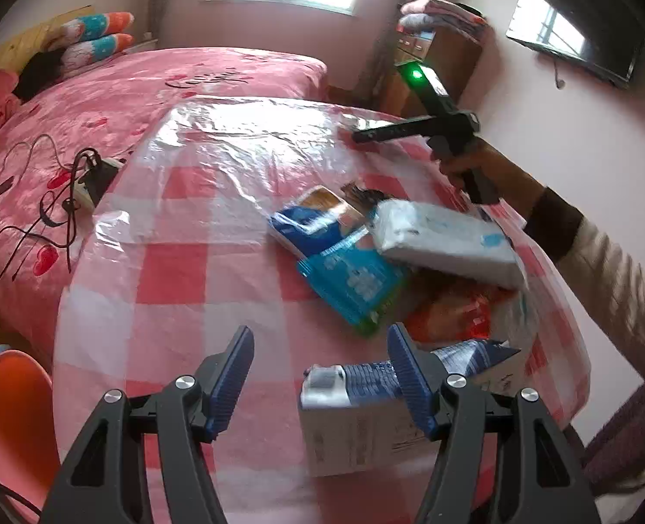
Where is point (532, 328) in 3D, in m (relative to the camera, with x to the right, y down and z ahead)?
(0.217, 0.068, 0.204)

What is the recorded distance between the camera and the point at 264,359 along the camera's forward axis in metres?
0.16

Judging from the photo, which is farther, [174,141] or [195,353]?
[174,141]

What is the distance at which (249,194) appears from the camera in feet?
0.81

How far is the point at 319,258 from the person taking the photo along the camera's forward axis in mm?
193

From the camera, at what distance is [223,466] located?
0.11 meters

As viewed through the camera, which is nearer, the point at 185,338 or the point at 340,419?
the point at 340,419

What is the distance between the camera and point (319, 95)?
1.10m

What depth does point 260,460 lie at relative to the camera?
0.391ft

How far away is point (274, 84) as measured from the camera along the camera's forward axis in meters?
0.72

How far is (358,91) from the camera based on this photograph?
7.033 ft

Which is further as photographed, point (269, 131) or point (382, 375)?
point (269, 131)

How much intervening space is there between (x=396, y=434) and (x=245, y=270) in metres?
0.15

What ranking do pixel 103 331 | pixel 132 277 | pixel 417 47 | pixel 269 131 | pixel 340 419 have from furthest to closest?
pixel 417 47 > pixel 269 131 > pixel 132 277 > pixel 103 331 > pixel 340 419

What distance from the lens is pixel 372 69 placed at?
1.94m

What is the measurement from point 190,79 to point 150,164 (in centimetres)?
71.9

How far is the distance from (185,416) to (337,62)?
272.0 centimetres

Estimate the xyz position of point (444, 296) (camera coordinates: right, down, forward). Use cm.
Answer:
(9.1, 2.6, 18.4)

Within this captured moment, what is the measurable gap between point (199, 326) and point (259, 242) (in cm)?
8.6

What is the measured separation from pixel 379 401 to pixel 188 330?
0.417 feet

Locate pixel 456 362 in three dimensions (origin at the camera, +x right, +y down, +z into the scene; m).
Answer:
(0.066, 0.050, 0.112)

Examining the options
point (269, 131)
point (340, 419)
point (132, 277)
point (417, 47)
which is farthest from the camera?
point (417, 47)

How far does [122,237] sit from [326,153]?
0.26 m
